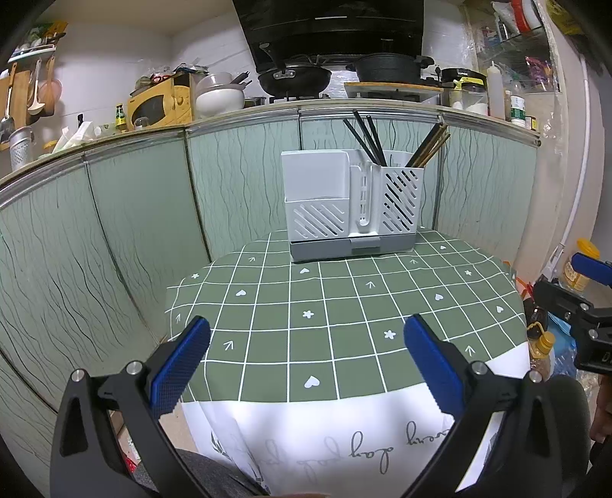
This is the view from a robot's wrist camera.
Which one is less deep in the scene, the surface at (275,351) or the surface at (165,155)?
the surface at (275,351)
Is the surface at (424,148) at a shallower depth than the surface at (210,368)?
no
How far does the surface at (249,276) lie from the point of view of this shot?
37.9 centimeters
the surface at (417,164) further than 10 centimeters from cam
yes
